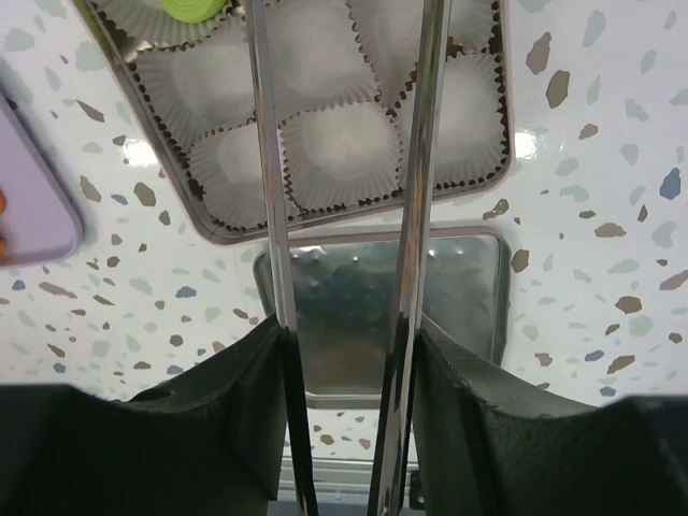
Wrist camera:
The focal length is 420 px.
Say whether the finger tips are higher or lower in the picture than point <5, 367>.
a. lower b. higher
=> b. higher
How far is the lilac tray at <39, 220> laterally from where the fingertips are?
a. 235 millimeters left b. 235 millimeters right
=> a. 235 millimeters left
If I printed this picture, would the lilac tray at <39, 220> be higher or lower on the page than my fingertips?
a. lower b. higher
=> b. higher
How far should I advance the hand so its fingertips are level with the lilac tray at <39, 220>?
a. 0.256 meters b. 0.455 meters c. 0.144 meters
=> c. 0.144 meters
